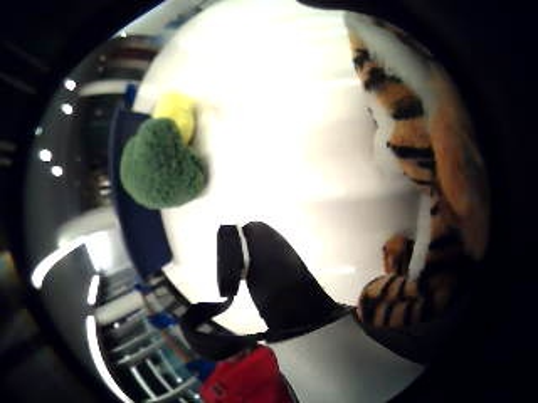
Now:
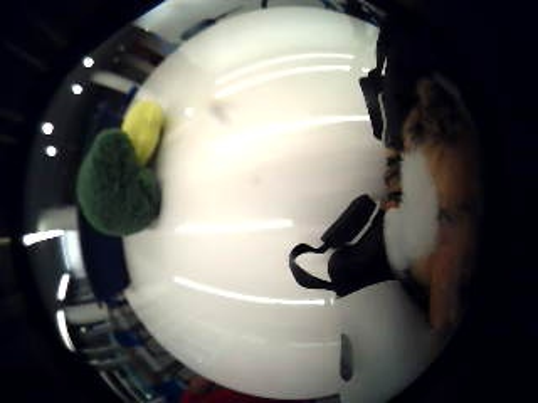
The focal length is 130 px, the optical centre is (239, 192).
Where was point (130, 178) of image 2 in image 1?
[184, 155]
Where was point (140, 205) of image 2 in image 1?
[195, 176]
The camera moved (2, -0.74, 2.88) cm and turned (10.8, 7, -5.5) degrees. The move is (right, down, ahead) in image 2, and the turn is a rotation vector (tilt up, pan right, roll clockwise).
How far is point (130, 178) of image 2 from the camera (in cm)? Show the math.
Match in image 1: (184, 155)
Lens distortion: too large to triangulate
Depth: about 8.2 cm
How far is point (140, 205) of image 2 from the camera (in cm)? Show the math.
Match in image 1: (195, 176)
Lens distortion: too large to triangulate
Depth: about 9.0 cm
